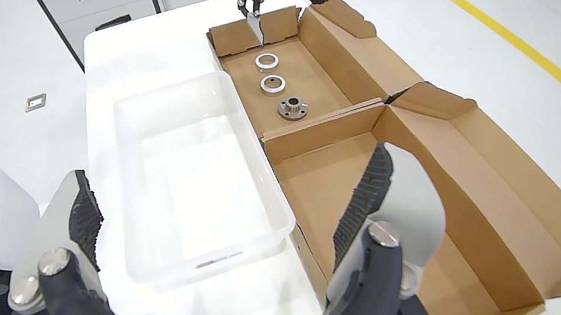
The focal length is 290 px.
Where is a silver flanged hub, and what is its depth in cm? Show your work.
Location: (293, 107)
Edge pixels: (278, 107), (307, 107)
Apparent size = 307 - 278 = 29 px
Actual size ≈ 5.4 cm
Depth = focal length · actual size / apparent size = 290 · 5.4 / 29 = 54.0 cm
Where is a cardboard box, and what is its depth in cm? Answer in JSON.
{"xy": [517, 246], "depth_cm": 32.6}
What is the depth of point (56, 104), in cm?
153.6
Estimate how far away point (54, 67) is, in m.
1.72
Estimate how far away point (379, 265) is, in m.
0.07
